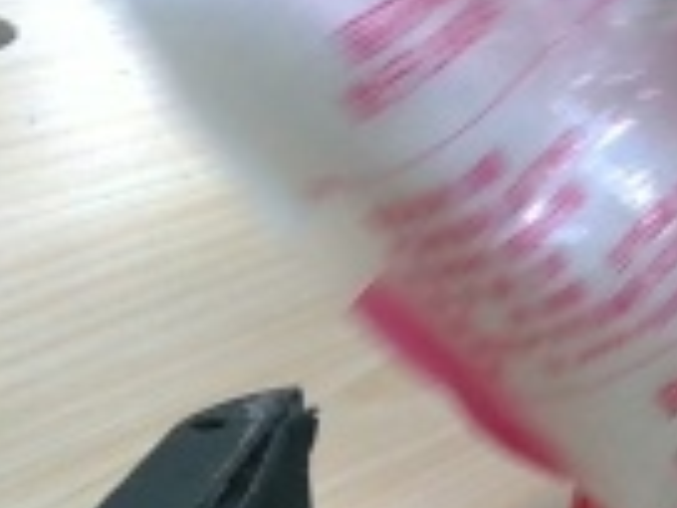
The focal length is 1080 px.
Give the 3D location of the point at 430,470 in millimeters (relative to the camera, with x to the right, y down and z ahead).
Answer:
(20, 46, 228)

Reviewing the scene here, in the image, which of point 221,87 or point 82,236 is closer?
point 221,87

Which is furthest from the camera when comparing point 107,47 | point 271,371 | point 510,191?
point 107,47

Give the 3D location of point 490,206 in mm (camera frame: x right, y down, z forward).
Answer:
(19, -6, 136)

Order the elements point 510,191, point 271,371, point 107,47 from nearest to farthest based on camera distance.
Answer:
point 510,191 < point 271,371 < point 107,47

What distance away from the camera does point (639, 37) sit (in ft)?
0.456

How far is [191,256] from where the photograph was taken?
0.309 m

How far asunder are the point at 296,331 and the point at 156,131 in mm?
129

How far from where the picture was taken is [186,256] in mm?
309

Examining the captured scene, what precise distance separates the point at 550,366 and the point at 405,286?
0.022 m

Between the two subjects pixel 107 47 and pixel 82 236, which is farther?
pixel 107 47

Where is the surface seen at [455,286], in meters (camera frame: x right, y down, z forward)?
(0.015, 0.004, 0.141)

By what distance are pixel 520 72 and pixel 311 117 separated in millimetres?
26

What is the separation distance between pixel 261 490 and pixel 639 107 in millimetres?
80

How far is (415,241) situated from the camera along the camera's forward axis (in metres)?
0.139

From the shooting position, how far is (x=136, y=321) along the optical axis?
27.9 centimetres

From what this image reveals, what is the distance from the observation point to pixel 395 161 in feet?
0.443

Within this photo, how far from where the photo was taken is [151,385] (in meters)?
0.256

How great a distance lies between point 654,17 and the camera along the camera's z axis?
139 millimetres

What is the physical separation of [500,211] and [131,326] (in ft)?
0.522

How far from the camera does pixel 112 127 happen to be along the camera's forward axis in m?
0.381

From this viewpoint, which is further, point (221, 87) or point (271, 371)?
point (271, 371)

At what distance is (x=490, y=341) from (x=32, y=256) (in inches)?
7.44
